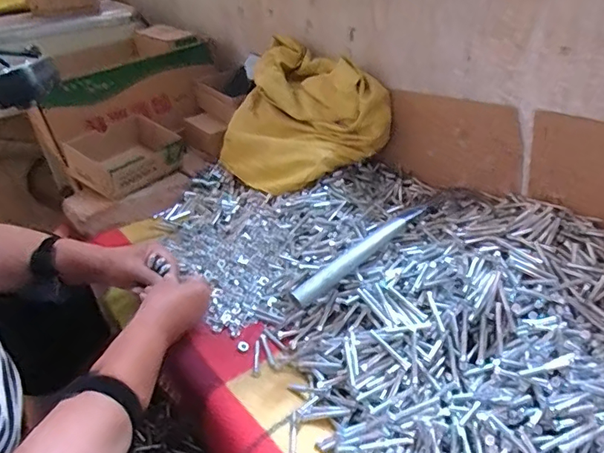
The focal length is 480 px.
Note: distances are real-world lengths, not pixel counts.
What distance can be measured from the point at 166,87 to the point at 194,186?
0.259 meters

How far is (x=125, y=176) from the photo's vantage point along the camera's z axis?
2.962 ft

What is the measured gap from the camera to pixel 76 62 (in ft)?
3.695

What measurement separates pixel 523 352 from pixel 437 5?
1.536ft

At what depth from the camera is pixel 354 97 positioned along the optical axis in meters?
0.763

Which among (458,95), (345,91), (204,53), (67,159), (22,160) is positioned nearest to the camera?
(458,95)

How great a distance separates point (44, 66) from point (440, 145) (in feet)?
1.737

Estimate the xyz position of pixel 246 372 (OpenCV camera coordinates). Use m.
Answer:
(-0.069, 0.183, 0.602)

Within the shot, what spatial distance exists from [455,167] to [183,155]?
1.887 ft

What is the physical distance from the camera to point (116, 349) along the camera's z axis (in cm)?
53.8

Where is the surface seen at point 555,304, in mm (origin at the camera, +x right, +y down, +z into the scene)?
(287, 89, 521)

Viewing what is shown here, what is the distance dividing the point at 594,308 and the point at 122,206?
0.799m

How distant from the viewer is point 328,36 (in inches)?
33.74

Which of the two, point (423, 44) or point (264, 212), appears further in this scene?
point (264, 212)

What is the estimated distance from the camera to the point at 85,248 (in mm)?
741

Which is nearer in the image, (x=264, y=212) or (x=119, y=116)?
(x=264, y=212)

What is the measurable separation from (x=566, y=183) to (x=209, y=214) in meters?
0.596

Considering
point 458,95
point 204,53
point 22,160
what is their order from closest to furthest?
point 458,95 → point 204,53 → point 22,160

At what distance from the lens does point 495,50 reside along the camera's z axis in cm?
59.9

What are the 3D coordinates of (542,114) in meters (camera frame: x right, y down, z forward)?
(0.310, -0.144, 0.594)

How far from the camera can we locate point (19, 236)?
0.801 metres

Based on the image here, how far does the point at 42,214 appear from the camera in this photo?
1519mm

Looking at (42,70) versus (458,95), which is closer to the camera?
(42,70)
